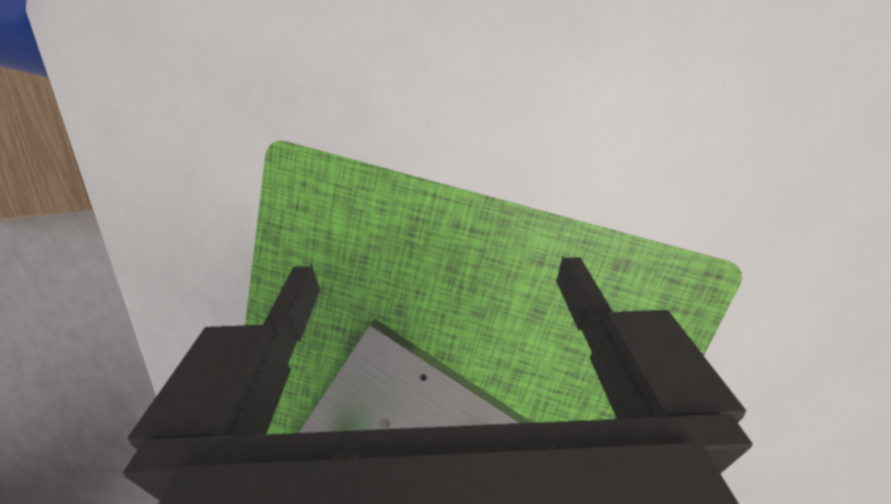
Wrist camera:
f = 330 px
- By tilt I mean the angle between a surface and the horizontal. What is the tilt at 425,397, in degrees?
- 0 deg
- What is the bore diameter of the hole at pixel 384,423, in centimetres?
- 0.8 centimetres
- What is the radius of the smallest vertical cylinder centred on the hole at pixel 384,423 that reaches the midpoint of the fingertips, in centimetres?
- 14.1 centimetres
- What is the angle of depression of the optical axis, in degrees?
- 76 deg
